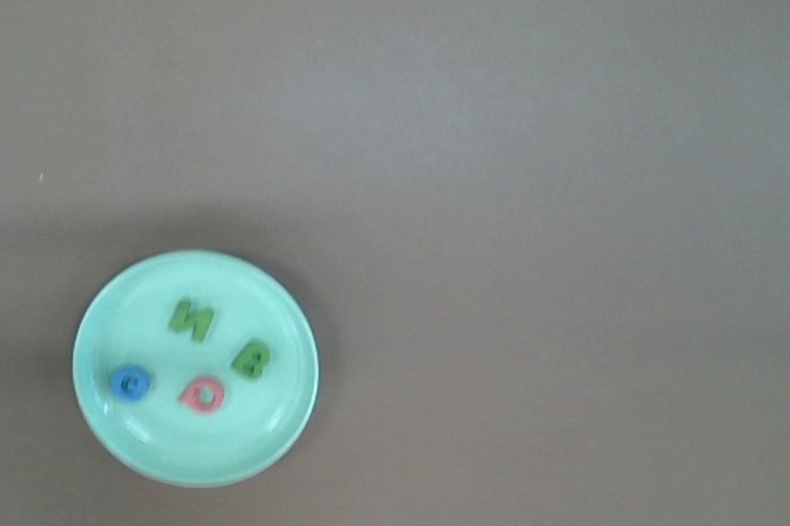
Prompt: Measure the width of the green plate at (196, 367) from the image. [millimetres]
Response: 199 millimetres.

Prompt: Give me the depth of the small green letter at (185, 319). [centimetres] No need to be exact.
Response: 53 centimetres.

